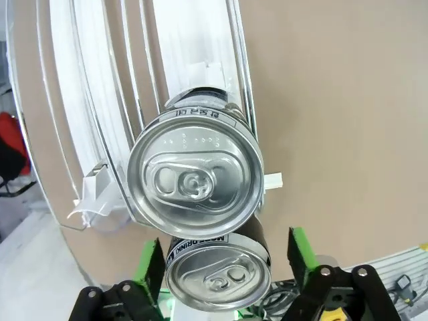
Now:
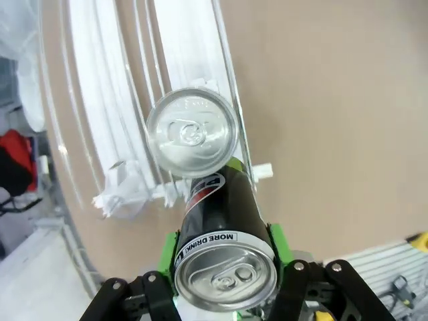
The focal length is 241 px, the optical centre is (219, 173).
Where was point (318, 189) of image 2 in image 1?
[337, 198]
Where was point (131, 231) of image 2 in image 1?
[120, 239]
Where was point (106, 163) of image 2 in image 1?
[86, 164]
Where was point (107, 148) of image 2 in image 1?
[87, 147]
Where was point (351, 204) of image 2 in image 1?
[369, 214]
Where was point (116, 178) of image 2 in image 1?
[94, 187]
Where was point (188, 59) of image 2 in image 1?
[185, 37]
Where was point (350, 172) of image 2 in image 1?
[373, 180]
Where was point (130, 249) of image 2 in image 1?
[120, 257]
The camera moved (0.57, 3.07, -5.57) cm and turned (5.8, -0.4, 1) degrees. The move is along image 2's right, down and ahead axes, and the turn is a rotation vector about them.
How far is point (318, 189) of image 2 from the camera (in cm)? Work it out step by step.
Match in image 1: (337, 198)
Lens distortion: too large to triangulate
Estimated depth ≈ 31.4 cm
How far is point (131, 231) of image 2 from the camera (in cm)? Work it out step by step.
Match in image 1: (120, 239)
Lens distortion: too large to triangulate
Estimated depth ≈ 33.5 cm
